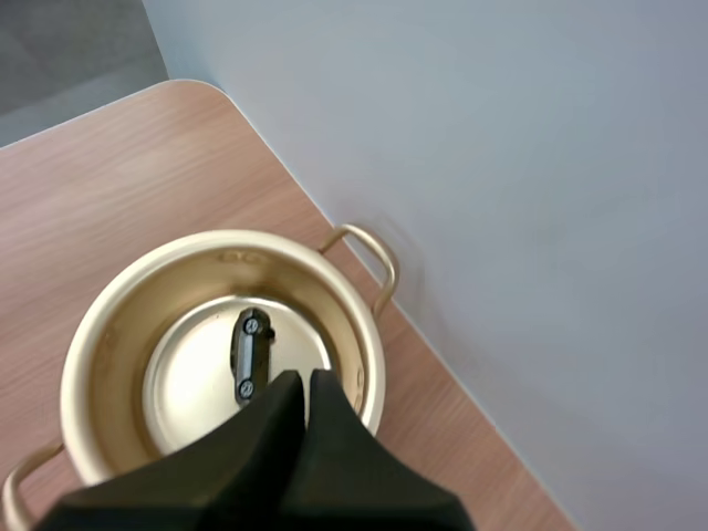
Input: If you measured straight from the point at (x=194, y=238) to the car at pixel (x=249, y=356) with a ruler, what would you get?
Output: Around 83 mm.
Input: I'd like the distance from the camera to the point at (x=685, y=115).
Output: It's roughly 100 mm from the lens.
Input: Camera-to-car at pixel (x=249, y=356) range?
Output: 276 mm, roughly.
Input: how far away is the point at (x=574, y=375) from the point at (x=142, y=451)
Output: Best guess: 240 mm.
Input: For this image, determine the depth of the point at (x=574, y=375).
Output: It's 199 mm away.
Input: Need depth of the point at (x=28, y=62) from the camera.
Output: 1185 mm, roughly.
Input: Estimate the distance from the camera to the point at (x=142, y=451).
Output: It's about 250 mm away.
